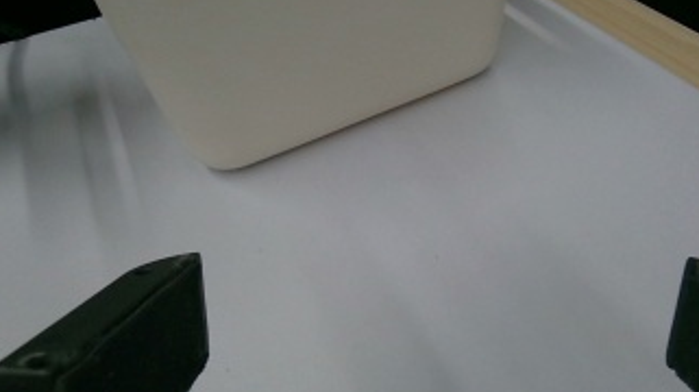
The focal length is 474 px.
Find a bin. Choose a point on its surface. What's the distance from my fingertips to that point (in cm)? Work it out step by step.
Where the fingertips would meet: at (426, 269), depth: about 11.2 cm
Bin: at (299, 60), depth: about 27.1 cm
Ahead = object depth - fingertip depth = 27.1 - 11.2 = 15.9 cm
Right of the fingertips: about -6.0 cm
Down from the fingertips: about -10.9 cm
Distance = sqrt(ahead^2 + right^2 + down^2) = sqrt(15.9^2 + (-6.0)^2 + (-10.9)^2) = 20.2 cm
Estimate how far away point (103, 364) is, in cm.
6.1
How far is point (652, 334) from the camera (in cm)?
23.3
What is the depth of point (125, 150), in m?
0.341
